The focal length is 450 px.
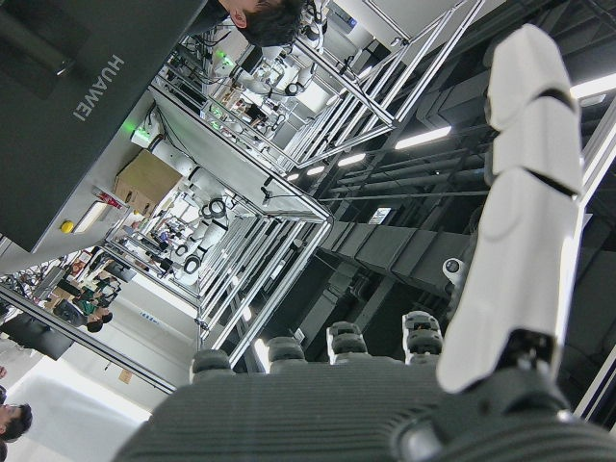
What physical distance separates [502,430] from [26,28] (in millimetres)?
710

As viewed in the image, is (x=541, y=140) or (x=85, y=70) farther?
(x=85, y=70)

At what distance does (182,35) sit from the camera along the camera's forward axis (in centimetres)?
65.2

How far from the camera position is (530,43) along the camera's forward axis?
102 mm

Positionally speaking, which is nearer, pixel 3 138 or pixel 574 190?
pixel 574 190

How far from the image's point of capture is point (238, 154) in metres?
2.270

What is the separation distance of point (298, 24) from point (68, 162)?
0.917m

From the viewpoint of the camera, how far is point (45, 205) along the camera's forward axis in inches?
26.00

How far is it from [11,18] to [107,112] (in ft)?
0.512

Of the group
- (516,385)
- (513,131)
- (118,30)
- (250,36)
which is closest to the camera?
(516,385)

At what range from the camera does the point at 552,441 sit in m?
0.067

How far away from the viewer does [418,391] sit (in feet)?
0.296

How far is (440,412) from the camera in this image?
79mm

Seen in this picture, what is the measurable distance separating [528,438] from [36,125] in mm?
746

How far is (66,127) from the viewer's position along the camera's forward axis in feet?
2.128

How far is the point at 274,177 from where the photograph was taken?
2.246 metres

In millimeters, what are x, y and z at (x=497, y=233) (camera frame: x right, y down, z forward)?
(35, 0, 83)

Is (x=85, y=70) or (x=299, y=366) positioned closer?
(x=299, y=366)

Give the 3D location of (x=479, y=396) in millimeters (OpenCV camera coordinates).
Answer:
(29, 27, 75)

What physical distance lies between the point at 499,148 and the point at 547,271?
30mm

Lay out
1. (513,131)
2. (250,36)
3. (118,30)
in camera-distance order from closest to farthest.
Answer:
(513,131) → (118,30) → (250,36)

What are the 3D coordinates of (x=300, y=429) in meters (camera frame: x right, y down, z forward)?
(-0.002, 0.037, 0.085)

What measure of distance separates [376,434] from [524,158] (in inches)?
2.36
